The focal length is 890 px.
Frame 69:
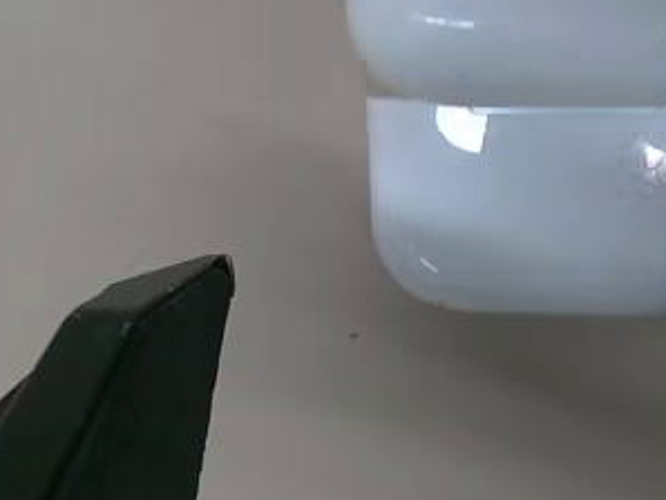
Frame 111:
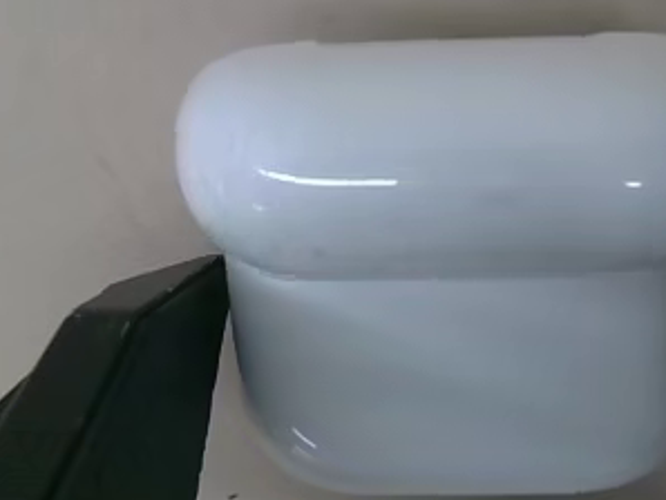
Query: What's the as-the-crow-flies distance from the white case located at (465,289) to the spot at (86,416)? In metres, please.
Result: about 0.034 m
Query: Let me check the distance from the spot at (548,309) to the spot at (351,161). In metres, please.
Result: about 0.023 m
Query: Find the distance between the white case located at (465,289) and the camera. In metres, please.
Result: about 0.080 m
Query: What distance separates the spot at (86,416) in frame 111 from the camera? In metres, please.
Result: about 0.068 m
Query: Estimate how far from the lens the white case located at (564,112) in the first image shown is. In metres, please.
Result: about 0.099 m
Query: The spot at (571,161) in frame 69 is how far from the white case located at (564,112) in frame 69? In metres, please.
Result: about 0.006 m
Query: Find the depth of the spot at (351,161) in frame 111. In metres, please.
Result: about 0.076 m
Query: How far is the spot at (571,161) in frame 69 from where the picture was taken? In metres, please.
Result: about 0.100 m
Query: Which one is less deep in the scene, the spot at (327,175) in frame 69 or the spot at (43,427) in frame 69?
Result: the spot at (43,427) in frame 69
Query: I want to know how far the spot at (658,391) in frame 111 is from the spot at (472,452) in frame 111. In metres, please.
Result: about 0.019 m
